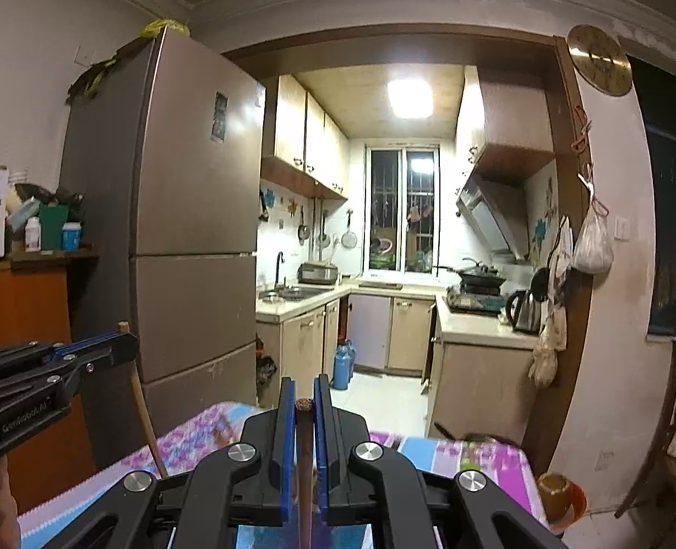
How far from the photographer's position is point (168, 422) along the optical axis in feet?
2.769

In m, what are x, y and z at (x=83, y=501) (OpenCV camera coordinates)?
(-0.401, 0.365, 0.336)

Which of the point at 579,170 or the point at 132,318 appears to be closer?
the point at 132,318

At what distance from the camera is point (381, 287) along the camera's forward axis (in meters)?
3.114

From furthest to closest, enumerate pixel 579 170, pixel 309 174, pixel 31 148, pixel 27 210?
pixel 309 174 > pixel 579 170 > pixel 31 148 > pixel 27 210

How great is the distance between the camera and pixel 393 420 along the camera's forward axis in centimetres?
216.1

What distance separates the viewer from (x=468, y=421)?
1.466 m

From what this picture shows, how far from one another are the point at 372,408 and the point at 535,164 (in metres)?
1.936

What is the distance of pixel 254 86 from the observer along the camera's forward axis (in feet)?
3.750

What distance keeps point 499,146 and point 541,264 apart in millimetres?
670

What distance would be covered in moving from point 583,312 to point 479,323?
665 millimetres

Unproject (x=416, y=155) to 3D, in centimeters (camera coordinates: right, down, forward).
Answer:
(84.7, -126.1, 338.5)

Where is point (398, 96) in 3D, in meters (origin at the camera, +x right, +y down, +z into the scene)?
(0.491, -1.370, 2.336)

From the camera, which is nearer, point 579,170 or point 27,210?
point 27,210

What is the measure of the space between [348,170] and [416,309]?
159.6 centimetres

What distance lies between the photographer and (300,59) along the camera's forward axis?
1428 mm

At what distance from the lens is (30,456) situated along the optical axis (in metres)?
0.547

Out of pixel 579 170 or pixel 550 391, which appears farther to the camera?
pixel 550 391

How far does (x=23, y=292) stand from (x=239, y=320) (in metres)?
0.753

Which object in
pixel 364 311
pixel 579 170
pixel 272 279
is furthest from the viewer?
pixel 364 311

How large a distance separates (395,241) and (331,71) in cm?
194.8

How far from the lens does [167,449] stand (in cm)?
55.5

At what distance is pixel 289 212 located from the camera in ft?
9.915
